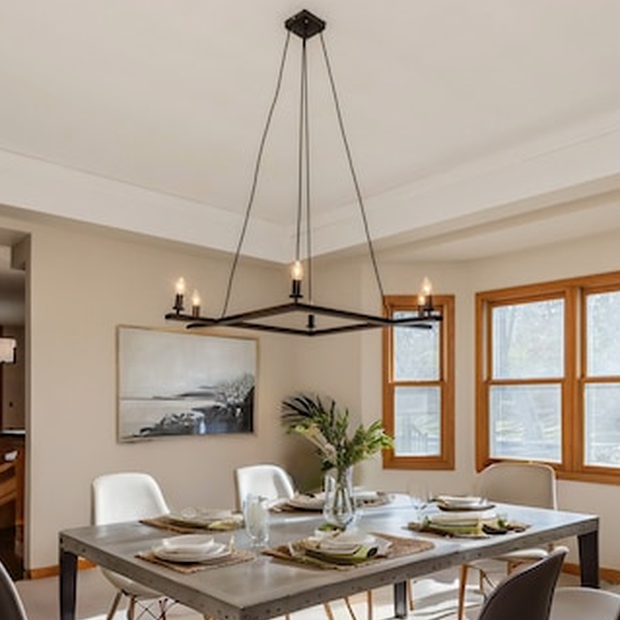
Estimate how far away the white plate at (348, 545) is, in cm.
223.4
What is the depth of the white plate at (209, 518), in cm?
283.1
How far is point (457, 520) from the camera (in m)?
2.719
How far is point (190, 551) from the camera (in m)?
2.193
